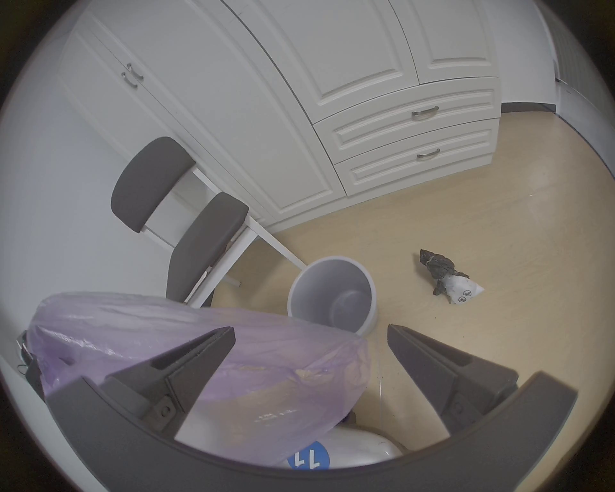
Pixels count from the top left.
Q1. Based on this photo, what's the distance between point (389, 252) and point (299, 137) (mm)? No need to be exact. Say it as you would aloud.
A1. Five hundred forty-seven millimetres.

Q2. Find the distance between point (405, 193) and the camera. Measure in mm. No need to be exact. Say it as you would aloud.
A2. Seven hundred millimetres.

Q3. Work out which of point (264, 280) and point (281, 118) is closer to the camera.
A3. Point (281, 118).

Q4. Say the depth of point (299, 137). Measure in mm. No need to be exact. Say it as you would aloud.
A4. Five hundred thirty-six millimetres.

